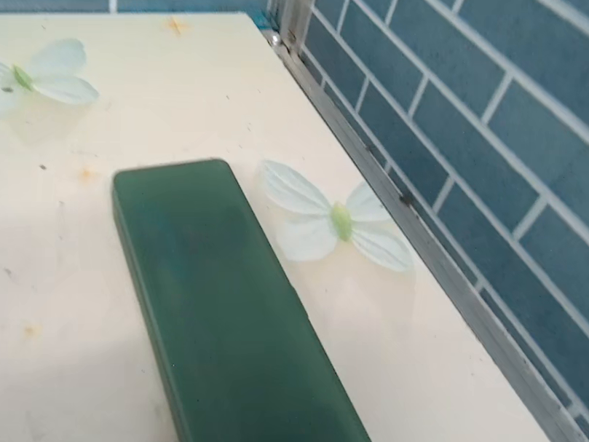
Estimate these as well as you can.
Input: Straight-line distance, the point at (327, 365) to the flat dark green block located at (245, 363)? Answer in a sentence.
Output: My estimate is 3.7 cm.
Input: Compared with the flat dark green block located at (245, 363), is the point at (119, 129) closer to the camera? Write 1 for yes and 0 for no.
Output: 0
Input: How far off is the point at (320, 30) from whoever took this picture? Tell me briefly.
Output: 48.2 cm, roughly.
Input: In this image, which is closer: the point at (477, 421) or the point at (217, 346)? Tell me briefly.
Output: Looks like the point at (217, 346).
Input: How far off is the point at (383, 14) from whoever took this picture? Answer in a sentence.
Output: It's 40.9 cm away.
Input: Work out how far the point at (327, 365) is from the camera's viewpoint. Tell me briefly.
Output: Maybe 22.3 cm.
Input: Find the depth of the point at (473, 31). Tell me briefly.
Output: About 33.9 cm.
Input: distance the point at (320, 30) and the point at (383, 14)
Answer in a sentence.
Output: My estimate is 8.9 cm.
